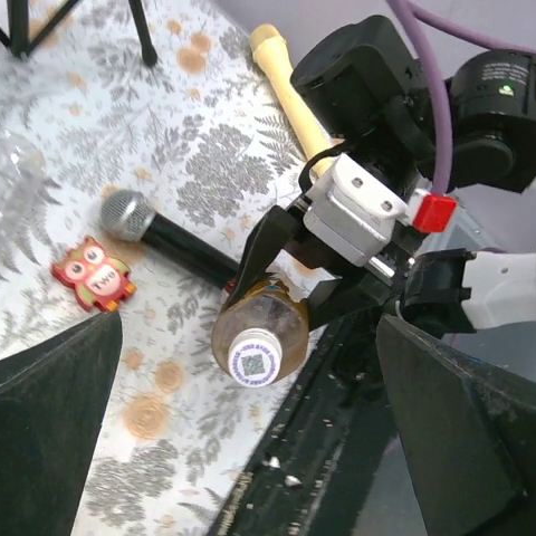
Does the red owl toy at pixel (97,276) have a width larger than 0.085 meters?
Nope.

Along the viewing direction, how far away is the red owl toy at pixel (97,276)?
0.410 meters.

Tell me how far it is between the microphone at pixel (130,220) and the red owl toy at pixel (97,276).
0.061 meters.

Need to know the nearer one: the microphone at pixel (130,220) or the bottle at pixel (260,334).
The bottle.

